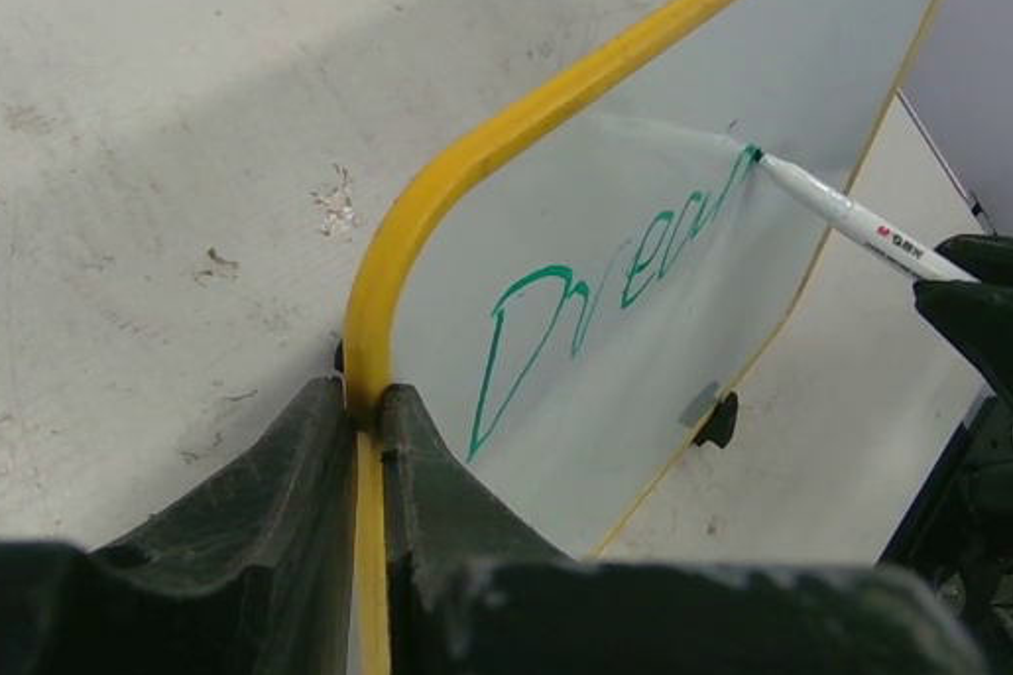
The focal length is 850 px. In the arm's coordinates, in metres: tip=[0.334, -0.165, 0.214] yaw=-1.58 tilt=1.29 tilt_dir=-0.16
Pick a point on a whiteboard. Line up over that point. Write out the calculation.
Whiteboard: pixel (598, 286)
Spot straight below the gripper: (122, 517)
Error right in the image ≈ 0.068 m
Error up in the image ≈ 0.040 m
Image right, in the arm's axes = (cos(yaw), sin(yaw)) = (cos(-1.58), sin(-1.58)) = (-0.009, -1.000)
Image up, in the arm's axes = (-sin(yaw), cos(yaw)) = (1.000, -0.009)
Move = error right × image right + error up × image up = 0.068 × (-0.009, -1.000) + 0.040 × (1.000, -0.009) = (0.039, -0.068) m
New position = tip + move = (0.334, -0.165) + (0.039, -0.068) = (0.373, -0.233) m
Distance to move = √(0.039² + (-0.068)²) = 0.078 m
Lined up before the move (within 0.02 m)? 0.078 ≥ 0.02, so no
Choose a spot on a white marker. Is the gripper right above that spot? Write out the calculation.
White marker: pixel (854, 221)
Spot straight below the gripper: (122, 517)
Error right in the image ≈ 0.160 m
Error up in the image ≈ 0.075 m
Image right, in the arm's axes = (cos(yaw), sin(yaw)) = (cos(-1.58), sin(-1.58)) = (-0.009, -1.000)
Image up, in the arm's axes = (-sin(yaw), cos(yaw)) = (1.000, -0.009)
Move = error right × image right + error up × image up = 0.160 × (-0.009, -1.000) + 0.075 × (1.000, -0.009) = (0.074, -0.161) m
New position = tip + move = (0.334, -0.165) + (0.074, -0.161) = (0.408, -0.326) m
Distance to move = √(0.074² + (-0.161)²) = 0.177 m
Lined up (within 0.02 m)? 0.177 ≥ 0.02, so no
